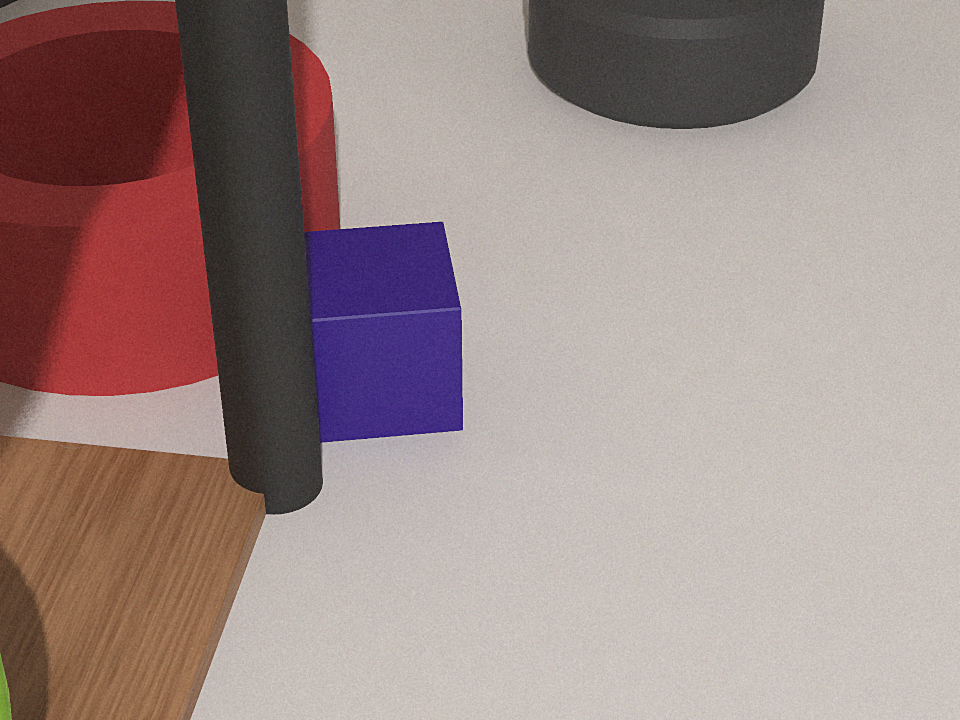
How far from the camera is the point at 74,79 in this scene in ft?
1.593

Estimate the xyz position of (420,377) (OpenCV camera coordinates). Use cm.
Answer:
(-1.3, 0.4, 41.4)

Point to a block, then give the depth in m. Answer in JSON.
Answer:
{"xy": [385, 331], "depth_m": 0.405}

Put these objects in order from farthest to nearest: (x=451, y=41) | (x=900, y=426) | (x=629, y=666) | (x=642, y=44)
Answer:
1. (x=451, y=41)
2. (x=642, y=44)
3. (x=900, y=426)
4. (x=629, y=666)

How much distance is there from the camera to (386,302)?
1.332 feet

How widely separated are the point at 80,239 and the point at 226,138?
77mm

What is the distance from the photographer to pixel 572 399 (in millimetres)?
435

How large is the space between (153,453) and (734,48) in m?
0.208

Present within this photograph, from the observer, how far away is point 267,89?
0.342 metres

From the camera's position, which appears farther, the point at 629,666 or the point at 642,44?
the point at 642,44

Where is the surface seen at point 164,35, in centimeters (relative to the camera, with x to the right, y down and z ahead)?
(-8.2, -8.4, 48.0)

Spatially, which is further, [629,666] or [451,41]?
[451,41]

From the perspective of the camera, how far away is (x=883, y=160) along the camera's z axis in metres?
0.519

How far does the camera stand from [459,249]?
1.590 feet

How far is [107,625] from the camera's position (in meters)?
0.369

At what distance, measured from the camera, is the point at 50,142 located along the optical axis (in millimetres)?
491

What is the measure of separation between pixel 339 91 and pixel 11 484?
0.632 feet

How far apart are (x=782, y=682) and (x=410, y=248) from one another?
0.429ft
